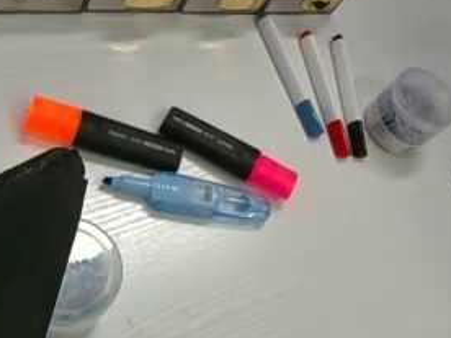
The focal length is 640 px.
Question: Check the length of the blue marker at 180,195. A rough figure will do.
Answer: 12cm

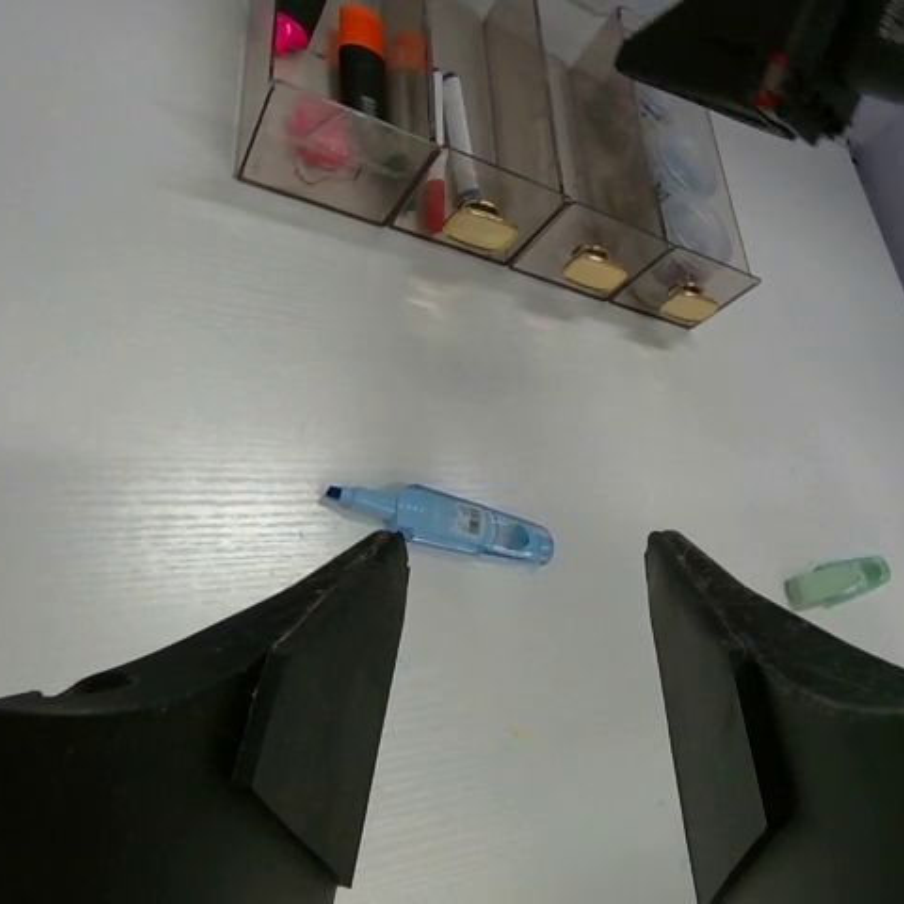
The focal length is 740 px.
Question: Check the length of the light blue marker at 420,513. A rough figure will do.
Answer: 11cm

